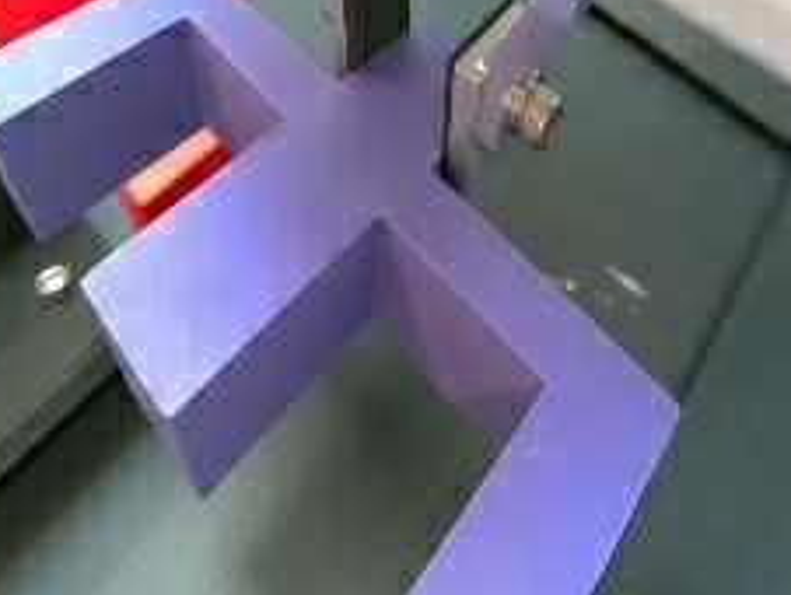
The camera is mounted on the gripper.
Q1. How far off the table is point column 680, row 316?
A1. It's 0.0 centimeters up.

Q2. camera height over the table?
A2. The camera is at 19.6 centimeters.

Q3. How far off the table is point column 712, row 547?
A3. It's 2.7 centimeters up.

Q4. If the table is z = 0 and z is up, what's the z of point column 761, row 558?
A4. Its height is 3.6 centimeters.

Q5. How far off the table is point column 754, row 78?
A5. Its height is 1.6 centimeters.

